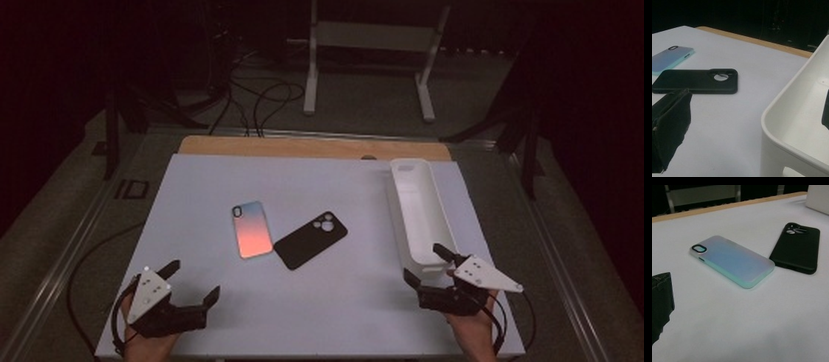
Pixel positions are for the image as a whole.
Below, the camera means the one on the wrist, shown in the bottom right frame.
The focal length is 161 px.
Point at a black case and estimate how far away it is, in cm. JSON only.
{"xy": [796, 247], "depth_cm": 29.3}
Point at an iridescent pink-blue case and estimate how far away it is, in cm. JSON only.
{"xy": [731, 260], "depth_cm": 26.5}
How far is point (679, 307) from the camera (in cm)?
20.4
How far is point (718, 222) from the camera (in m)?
0.40
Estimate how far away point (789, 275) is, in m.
0.25
